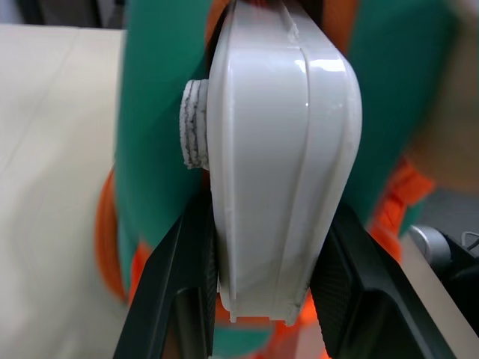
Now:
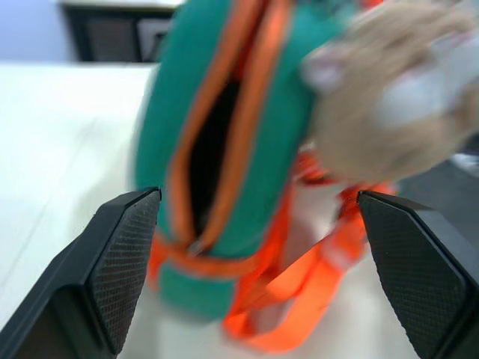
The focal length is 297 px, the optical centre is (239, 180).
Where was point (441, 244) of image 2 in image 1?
on the gripper
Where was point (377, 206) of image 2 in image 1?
on the gripper
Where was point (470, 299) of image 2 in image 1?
on the gripper
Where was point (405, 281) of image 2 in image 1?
on the gripper
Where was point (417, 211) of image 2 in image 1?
on the gripper
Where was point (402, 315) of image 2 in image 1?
on the gripper
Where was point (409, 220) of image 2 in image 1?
on the gripper
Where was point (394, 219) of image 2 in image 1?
on the gripper
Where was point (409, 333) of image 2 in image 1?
on the gripper
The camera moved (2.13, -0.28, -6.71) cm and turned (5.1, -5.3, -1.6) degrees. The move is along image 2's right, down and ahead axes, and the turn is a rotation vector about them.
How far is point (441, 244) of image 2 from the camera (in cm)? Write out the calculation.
In image 1: it moves with the camera, so can't triangulate
Estimated depth ≈ 6.5 cm
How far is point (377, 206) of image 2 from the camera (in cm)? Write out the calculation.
In image 1: it moves with the camera, so can't triangulate
Estimated depth ≈ 9.2 cm
